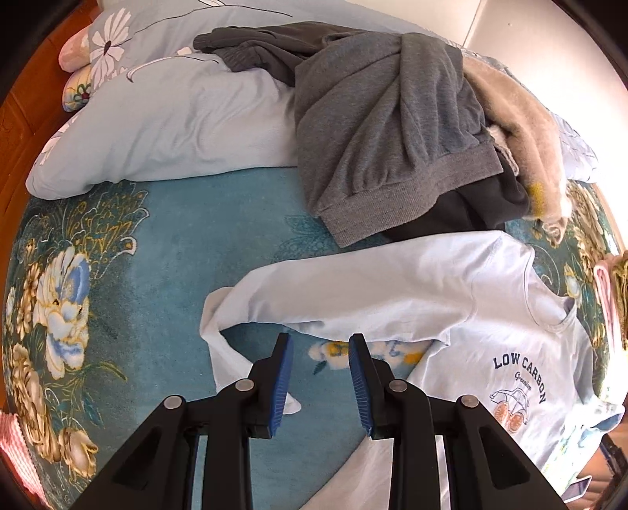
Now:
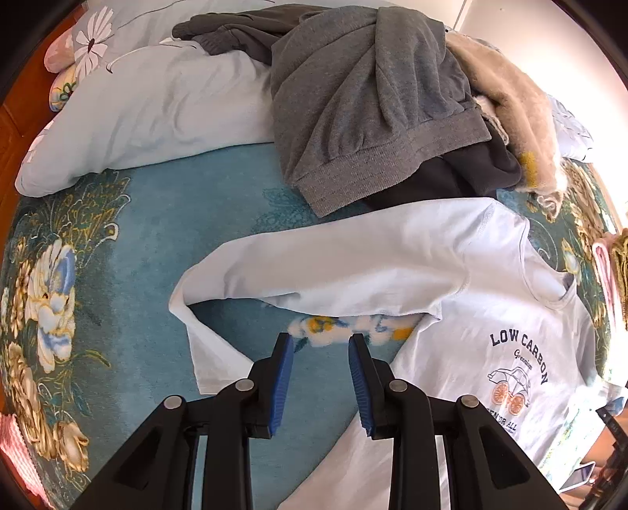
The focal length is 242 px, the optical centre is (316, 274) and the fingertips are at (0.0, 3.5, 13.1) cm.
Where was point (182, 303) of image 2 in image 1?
[216, 330]
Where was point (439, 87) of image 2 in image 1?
[458, 122]
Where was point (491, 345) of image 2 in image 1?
[494, 368]
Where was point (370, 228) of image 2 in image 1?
[387, 260]
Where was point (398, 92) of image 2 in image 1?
[420, 128]
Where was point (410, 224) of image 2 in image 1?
[425, 256]
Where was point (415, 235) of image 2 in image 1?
[429, 267]
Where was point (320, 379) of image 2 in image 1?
[337, 399]
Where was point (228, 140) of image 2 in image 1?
[250, 162]
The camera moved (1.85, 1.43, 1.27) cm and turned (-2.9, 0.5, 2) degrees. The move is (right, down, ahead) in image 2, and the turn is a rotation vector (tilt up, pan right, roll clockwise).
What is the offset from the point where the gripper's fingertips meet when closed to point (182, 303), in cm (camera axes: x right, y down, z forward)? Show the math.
Match in image 1: (216, 330)
Lens distortion: too large to triangulate
Depth ≈ 13.9 cm
Right of the camera ≈ -8.7 cm
Down from the camera ≈ 1.9 cm
From the fingertips = (right, down, depth) - fingertips = (-8.7, 1.9, 13.9) - (0.0, 3.5, 13.1) = (-8.7, -1.6, 0.8) cm
Between the fingers? no
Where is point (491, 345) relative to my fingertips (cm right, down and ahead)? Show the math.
Match in image 1: (494, 368)
Lens distortion: too large to triangulate
Depth ≈ 20.7 cm
Right of the camera ≈ 19.2 cm
Down from the camera ≈ 7.8 cm
From the fingertips = (right, down, depth) - fingertips = (19.2, 7.8, 20.7) - (0.0, 3.5, 13.1) = (19.2, 4.3, 7.6) cm
Between the fingers? no
